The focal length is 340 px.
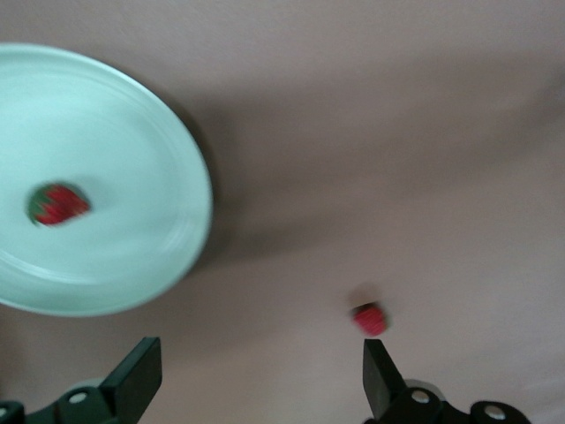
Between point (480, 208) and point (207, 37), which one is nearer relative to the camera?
point (207, 37)

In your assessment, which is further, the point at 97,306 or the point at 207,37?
the point at 97,306

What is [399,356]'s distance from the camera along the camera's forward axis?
1.383ft

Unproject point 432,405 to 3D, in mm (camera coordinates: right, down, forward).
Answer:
(43, 56, 100)

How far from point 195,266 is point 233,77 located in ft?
0.540

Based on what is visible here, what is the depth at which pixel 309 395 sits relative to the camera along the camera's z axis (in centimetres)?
41.6

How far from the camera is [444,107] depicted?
297 millimetres

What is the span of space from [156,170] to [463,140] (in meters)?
0.270

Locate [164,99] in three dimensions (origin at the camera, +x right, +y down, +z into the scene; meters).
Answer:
(-0.088, -0.085, 0.248)

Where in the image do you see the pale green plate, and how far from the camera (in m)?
(133, 132), 0.246 m

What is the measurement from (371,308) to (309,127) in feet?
0.692

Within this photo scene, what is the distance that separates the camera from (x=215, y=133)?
0.871 feet

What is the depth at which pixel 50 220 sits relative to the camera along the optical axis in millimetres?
235

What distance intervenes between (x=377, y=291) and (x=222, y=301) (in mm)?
165

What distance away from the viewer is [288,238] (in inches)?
12.51

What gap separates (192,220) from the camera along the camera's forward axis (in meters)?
0.273

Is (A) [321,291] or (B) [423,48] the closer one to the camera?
(B) [423,48]

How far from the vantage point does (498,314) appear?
430mm
